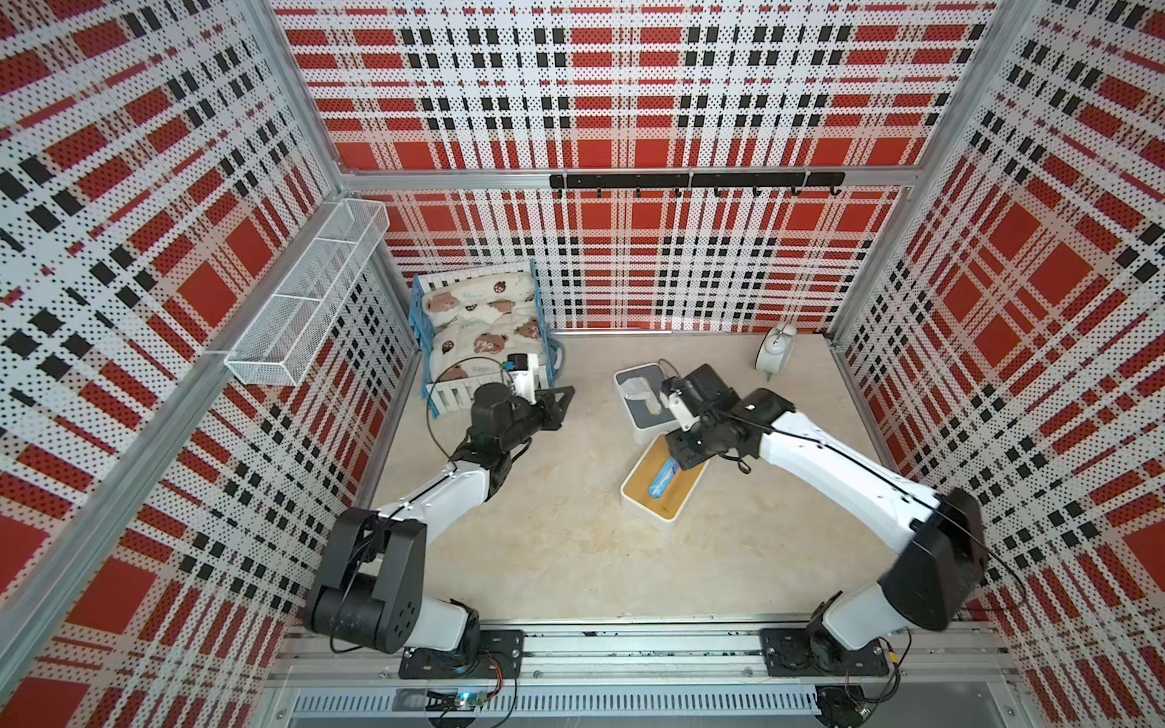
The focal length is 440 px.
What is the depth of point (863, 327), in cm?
116.2
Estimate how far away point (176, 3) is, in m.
0.590
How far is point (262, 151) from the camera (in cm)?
73.4
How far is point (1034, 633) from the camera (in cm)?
70.5
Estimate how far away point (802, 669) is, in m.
0.728
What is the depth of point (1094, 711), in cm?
61.8
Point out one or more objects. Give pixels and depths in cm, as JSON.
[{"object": "white wire mesh shelf", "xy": [278, 350], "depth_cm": 69.4}, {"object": "white soap dispenser bottle", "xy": [776, 349], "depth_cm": 104.7}]
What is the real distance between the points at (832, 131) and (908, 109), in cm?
13.1
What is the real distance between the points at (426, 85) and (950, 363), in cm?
111.3
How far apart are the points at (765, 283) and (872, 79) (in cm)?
47.2
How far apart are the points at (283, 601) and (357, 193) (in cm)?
79.6
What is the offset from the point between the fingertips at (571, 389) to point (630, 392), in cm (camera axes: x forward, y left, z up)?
15.0, -12.0, -1.1
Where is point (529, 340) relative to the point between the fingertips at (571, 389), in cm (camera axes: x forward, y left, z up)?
24.3, 12.6, 11.6
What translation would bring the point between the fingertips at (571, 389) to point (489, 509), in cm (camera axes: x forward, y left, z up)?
5.6, 17.5, -24.9
